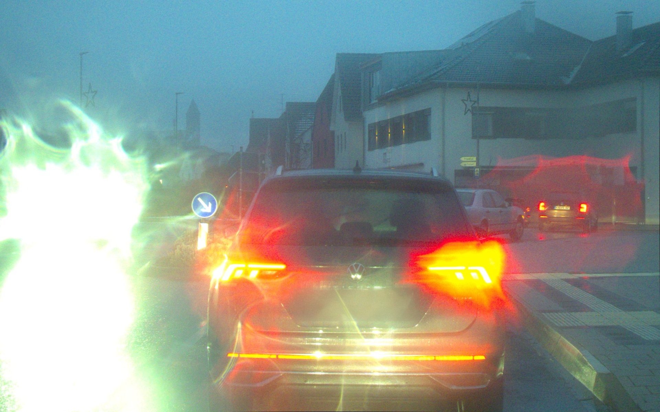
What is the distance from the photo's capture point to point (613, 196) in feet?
187

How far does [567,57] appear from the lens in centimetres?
6720

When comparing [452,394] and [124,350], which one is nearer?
[452,394]

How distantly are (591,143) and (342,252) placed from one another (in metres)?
59.0

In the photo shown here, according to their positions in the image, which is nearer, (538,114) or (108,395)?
(108,395)

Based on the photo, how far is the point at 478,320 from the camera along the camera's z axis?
6.50 meters

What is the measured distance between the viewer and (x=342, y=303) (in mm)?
6501

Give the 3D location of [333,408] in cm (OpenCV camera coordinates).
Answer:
(3, 112, 640)

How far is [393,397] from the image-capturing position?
641 cm

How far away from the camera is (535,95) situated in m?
64.1

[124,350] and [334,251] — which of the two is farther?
[124,350]

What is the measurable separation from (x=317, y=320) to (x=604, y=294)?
8.98 m

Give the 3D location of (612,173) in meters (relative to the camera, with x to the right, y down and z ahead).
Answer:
(14.93, -1.47, 61.69)

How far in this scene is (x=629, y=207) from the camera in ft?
187

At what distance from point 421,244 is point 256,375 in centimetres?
116

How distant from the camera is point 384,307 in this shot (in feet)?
21.3

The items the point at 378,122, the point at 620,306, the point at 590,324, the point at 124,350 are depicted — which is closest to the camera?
the point at 124,350

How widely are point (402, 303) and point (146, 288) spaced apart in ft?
34.5

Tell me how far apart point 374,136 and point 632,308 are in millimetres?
64057

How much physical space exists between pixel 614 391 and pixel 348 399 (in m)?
2.79

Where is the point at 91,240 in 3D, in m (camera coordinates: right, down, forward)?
(-4.92, 0.80, 24.48)

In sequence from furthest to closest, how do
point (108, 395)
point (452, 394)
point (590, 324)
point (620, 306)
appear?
point (620, 306) → point (590, 324) → point (108, 395) → point (452, 394)

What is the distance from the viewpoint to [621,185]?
187 ft
